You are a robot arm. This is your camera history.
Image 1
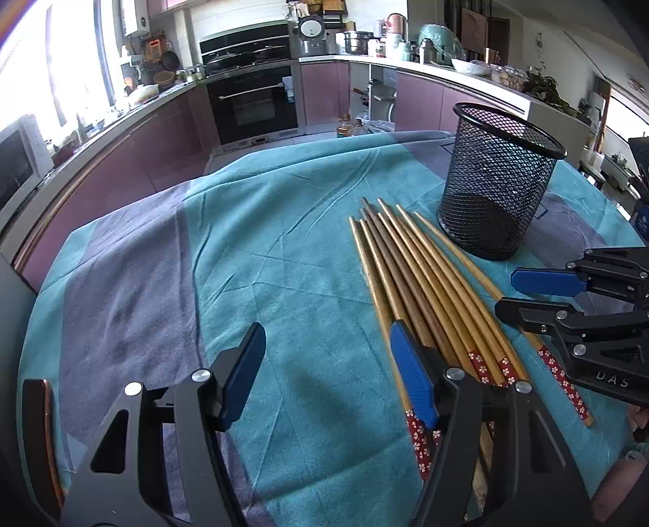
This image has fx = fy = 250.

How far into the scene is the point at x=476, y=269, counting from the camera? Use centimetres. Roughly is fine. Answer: 16
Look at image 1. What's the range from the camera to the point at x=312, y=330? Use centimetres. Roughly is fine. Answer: 14
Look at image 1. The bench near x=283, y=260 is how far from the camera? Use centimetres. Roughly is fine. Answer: 17
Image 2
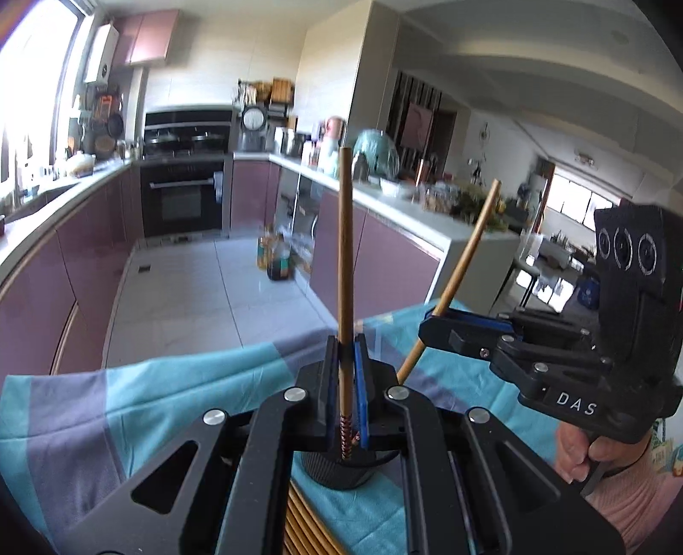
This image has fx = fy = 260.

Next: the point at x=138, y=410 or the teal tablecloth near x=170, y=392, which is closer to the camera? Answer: point at x=138, y=410
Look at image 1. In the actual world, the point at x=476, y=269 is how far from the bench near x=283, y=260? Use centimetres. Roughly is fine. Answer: 14
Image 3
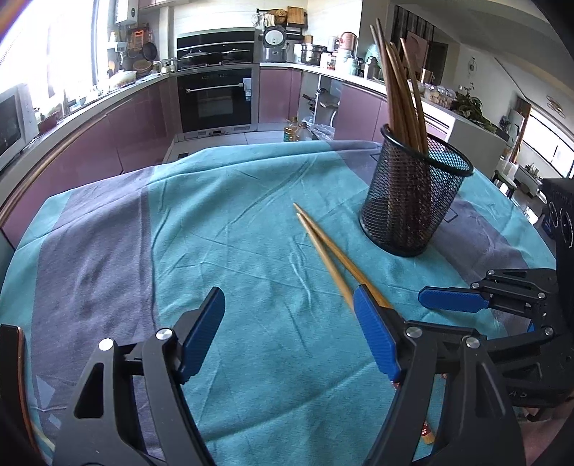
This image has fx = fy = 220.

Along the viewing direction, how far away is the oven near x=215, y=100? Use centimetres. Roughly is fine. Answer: 187
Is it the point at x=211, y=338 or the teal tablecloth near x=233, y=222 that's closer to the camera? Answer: point at x=211, y=338
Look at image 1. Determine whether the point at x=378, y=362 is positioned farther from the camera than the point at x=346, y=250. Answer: no
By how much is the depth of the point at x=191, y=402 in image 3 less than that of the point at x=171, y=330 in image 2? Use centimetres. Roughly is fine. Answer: 112
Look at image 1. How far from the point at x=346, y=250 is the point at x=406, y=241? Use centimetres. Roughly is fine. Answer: 4
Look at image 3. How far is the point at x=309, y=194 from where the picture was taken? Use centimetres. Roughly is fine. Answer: 24
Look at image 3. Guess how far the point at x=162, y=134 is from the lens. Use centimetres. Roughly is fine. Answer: 159
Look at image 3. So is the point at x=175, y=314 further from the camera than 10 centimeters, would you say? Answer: yes
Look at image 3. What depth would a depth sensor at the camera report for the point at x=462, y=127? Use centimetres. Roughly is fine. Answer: 53
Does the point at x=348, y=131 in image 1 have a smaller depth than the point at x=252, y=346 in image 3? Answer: no
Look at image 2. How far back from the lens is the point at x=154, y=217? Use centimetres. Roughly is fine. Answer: 178
